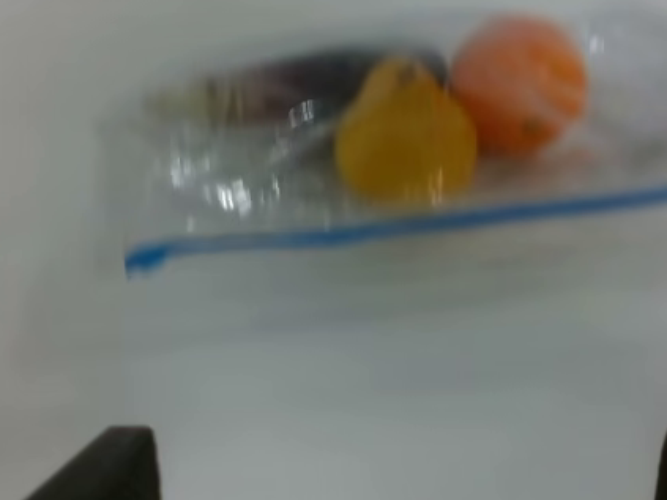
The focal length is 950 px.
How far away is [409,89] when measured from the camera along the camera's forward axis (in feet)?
1.584

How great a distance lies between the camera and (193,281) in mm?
495

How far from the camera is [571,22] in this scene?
2.076ft

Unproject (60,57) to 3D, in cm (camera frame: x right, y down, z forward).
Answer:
(-17.2, -12.1, 61.9)

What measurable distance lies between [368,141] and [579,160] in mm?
137

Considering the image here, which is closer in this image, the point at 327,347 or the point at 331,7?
the point at 327,347

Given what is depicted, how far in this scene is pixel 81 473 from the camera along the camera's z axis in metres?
0.107

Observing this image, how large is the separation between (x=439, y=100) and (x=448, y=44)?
0.415 ft

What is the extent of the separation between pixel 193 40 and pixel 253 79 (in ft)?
0.333

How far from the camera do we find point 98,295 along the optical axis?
489mm

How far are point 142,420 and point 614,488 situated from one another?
21.2 centimetres

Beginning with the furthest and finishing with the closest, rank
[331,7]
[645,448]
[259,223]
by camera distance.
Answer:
[331,7] > [259,223] > [645,448]

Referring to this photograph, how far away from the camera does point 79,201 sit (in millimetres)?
534

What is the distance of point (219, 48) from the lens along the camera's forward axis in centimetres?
62.2

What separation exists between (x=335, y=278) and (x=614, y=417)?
155mm

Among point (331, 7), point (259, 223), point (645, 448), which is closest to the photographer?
point (645, 448)

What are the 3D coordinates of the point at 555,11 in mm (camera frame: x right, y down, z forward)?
(150, -161, 642)

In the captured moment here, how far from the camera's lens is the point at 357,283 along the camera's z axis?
0.493 meters

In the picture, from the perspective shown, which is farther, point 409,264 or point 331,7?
point 331,7

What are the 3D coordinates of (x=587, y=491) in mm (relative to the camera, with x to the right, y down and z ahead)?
(111, 105, 413)

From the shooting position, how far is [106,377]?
0.455 m

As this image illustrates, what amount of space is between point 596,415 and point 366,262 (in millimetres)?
141

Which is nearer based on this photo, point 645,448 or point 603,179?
point 645,448
